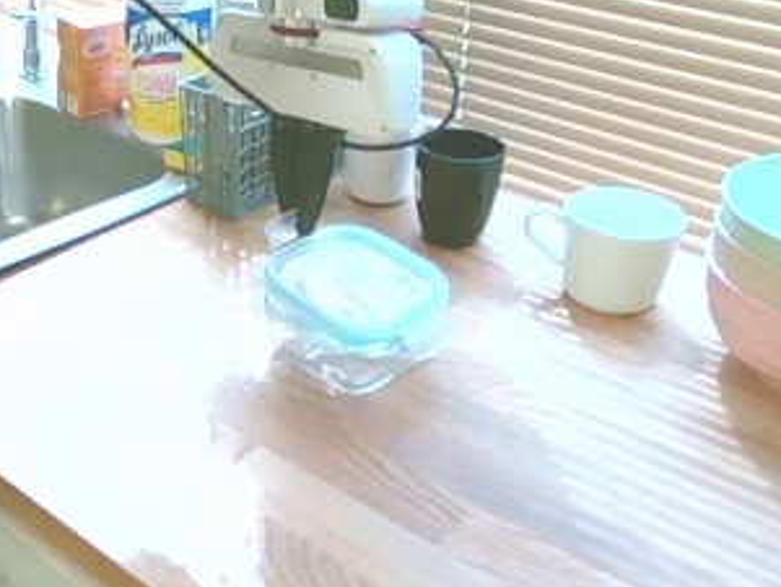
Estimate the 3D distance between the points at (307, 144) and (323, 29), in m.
0.099
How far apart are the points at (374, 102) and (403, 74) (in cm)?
2.8
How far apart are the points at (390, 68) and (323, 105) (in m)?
0.073
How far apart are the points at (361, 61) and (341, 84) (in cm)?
2.6
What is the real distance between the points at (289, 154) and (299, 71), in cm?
7.2
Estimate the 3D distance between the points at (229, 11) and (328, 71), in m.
0.117
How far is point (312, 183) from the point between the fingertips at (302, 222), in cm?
4.3
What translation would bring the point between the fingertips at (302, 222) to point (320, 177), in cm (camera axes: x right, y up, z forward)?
1.3, 3.4, -2.7
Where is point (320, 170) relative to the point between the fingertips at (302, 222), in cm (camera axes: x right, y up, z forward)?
1.3, 4.0, -3.1
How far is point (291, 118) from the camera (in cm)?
80.4
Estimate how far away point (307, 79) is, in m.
0.772
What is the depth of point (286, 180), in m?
0.826
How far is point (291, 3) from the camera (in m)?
0.734
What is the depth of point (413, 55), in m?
0.723
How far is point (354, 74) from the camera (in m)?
0.735
